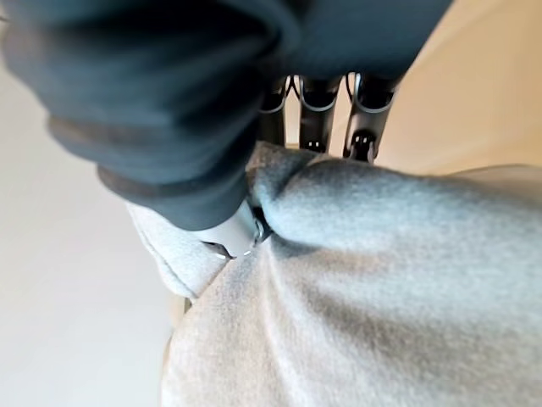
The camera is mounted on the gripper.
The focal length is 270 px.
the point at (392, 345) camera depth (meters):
0.093
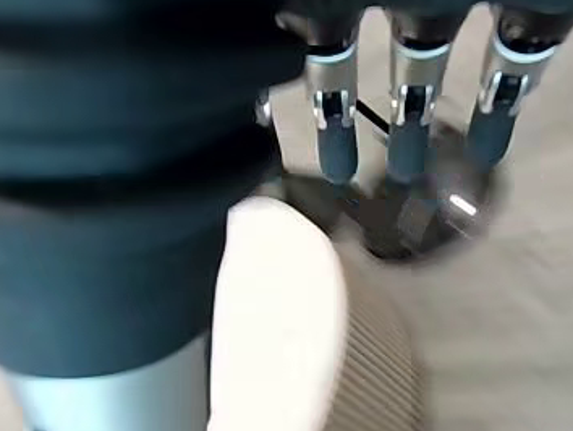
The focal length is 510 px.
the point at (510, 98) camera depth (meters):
0.159
